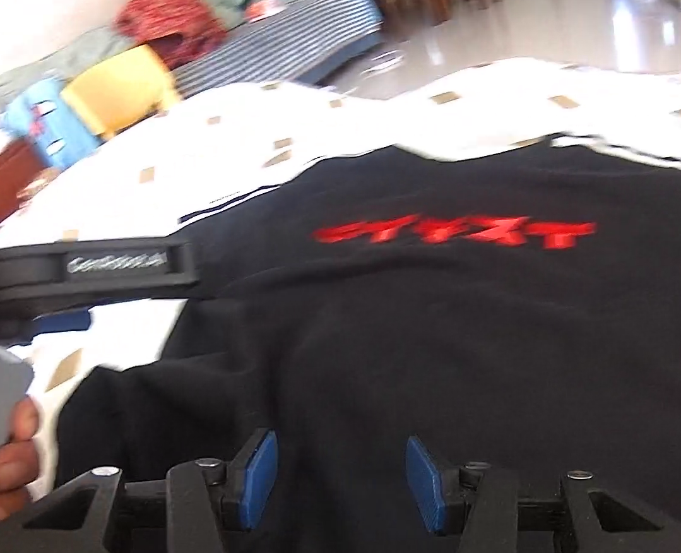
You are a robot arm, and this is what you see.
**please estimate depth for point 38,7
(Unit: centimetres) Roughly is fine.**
131

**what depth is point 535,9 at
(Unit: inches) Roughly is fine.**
94

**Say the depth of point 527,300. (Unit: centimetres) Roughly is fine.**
26

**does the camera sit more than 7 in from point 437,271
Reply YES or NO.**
YES

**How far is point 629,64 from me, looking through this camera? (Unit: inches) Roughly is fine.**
56

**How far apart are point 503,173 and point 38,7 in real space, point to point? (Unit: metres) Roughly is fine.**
1.87

